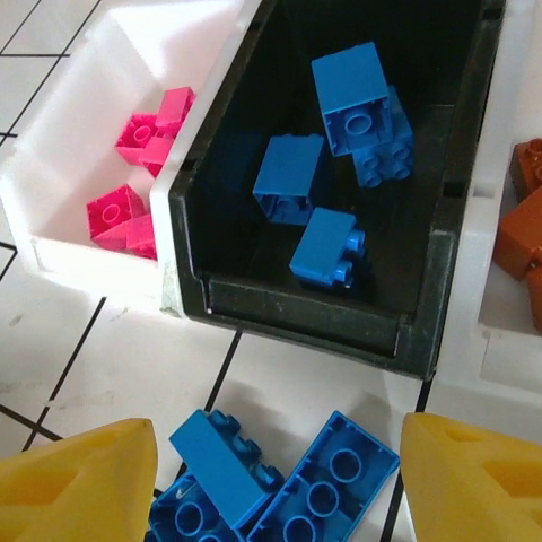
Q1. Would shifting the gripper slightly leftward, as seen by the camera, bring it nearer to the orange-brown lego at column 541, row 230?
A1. No

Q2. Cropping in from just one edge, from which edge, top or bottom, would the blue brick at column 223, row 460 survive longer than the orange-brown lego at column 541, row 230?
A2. Top

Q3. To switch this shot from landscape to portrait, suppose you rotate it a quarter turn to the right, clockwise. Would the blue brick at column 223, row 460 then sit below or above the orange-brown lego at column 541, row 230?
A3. Above

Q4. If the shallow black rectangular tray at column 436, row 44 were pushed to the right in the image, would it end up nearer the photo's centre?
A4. No

